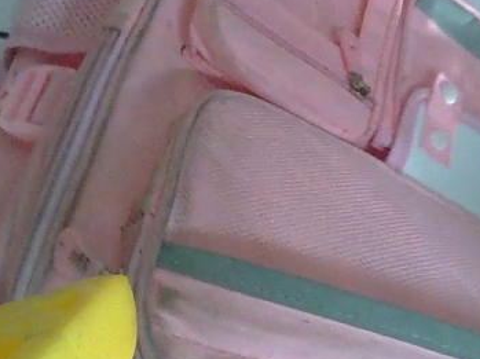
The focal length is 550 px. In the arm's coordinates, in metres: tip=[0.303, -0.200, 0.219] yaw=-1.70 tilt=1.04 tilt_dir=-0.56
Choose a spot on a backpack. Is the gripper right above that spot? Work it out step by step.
Backpack: at (245, 110)
Spot straight below the gripper: (56, 337)
Offset right in the picture ≈ 0.039 m
Offset up in the picture ≈ 0.090 m
Picture right, in the arm's axes = (cos(yaw), sin(yaw)) = (cos(-1.70), sin(-1.70)) = (-0.129, -0.992)
Picture up, in the arm's axes = (-sin(yaw), cos(yaw)) = (0.992, -0.129)
Move = offset right · picture right + offset up · picture up = 0.039 · (-0.129, -0.992) + 0.090 · (0.992, -0.129) = (0.084, -0.050) m
Goal = tip + move = (0.303, -0.200) + (0.084, -0.050) = (0.387, -0.250) m
Distance to move = √(0.084² + (-0.050)²) = 0.098 m
Lined up (within 0.02 m)? 0.098 ≥ 0.02, so no
